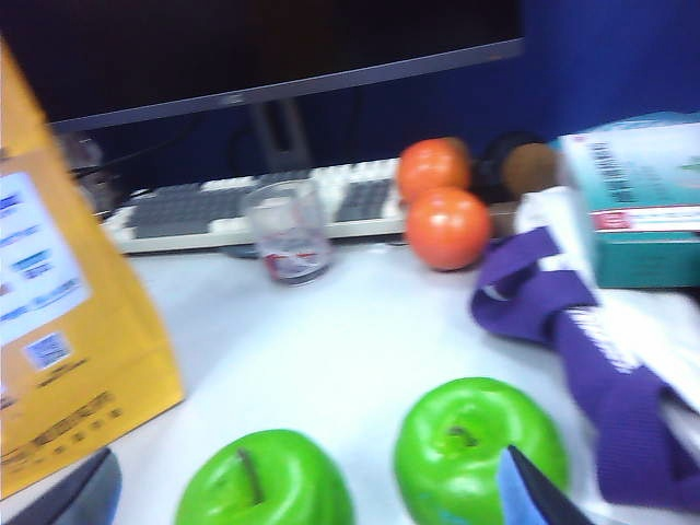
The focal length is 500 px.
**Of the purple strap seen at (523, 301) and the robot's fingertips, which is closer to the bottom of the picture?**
The robot's fingertips are nearer the bottom of the picture than the purple strap seen at (523, 301).

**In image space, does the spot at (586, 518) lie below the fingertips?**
Yes.

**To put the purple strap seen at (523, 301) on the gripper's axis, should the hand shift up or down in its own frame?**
It's down.

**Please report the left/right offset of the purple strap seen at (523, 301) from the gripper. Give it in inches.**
Maybe 4.6 inches right.

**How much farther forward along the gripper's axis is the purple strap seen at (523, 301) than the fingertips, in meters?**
0.212 meters forward.

